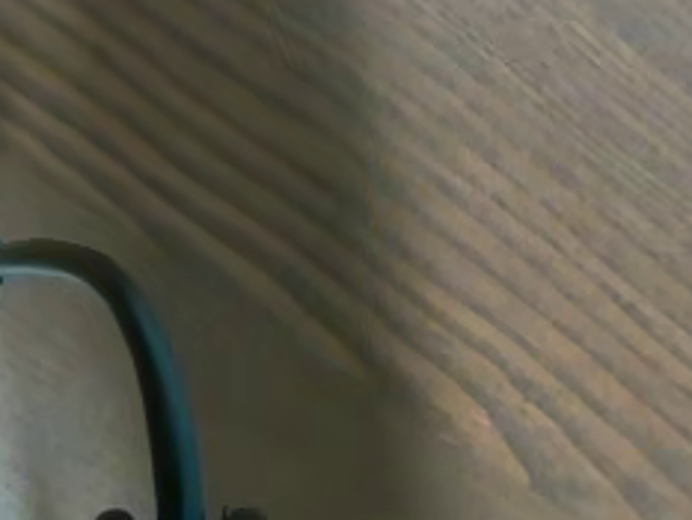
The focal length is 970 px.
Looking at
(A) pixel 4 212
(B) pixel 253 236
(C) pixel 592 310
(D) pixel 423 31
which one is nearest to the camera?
(A) pixel 4 212

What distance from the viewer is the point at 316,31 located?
284 millimetres

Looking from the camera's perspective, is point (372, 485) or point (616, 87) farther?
point (616, 87)

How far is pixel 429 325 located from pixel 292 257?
0.048 m

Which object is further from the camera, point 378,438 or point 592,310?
point 592,310

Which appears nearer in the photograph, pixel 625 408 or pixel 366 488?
pixel 366 488

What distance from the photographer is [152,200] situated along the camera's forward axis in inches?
10.19

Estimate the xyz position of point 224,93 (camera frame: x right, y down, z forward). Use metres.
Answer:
(-0.035, -0.047, 0.270)

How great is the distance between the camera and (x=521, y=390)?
0.307 meters

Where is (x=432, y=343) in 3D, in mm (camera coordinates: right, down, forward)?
(24, 24, 295)

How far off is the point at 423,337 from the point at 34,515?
122 millimetres

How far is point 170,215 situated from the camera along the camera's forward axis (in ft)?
0.856

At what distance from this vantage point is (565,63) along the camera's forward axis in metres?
0.322

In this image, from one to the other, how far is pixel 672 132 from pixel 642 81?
0.77 inches

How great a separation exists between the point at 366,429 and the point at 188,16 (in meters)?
0.128

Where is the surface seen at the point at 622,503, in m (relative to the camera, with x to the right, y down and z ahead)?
(0.084, 0.076, 0.321)

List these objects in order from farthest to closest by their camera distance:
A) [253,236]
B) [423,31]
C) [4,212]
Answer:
[423,31]
[253,236]
[4,212]

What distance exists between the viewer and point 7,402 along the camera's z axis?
0.239 metres

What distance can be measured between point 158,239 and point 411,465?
0.326 feet

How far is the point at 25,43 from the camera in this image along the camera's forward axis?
0.805 feet

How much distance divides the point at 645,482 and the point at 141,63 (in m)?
0.205

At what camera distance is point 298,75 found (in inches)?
11.03

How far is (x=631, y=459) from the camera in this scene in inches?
12.75
